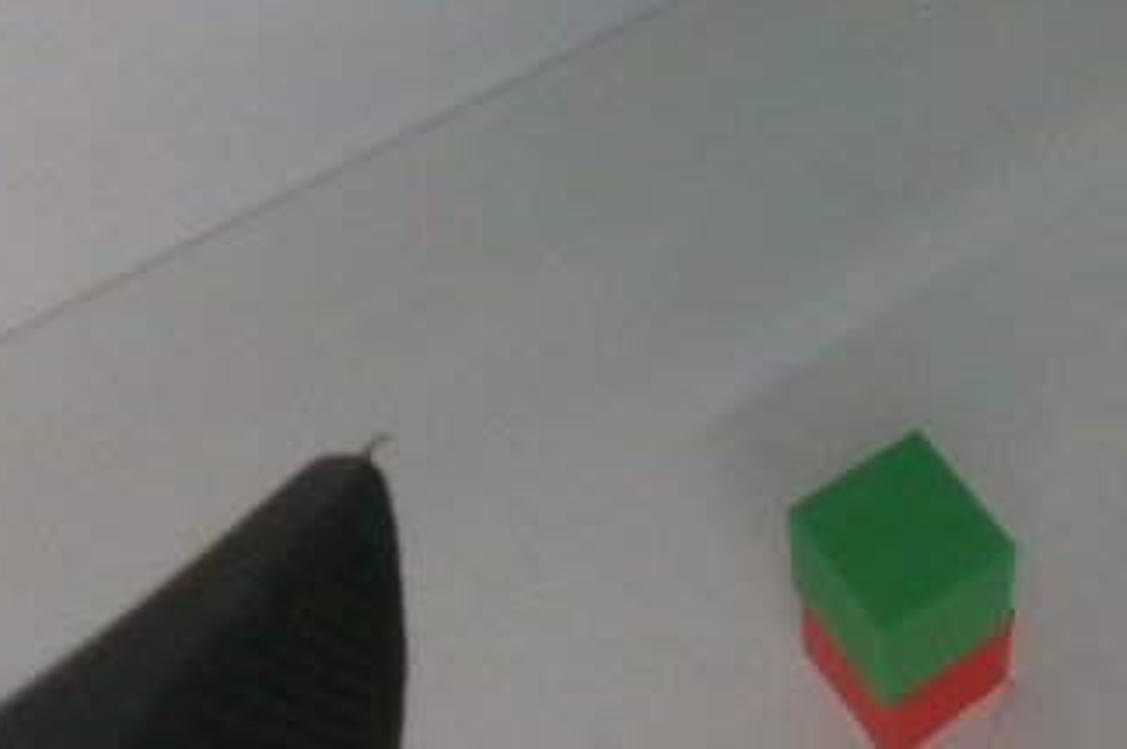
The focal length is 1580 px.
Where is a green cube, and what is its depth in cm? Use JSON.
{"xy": [904, 554], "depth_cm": 47.3}
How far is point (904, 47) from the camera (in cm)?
78.7
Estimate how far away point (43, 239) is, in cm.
65.7
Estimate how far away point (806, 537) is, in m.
0.483
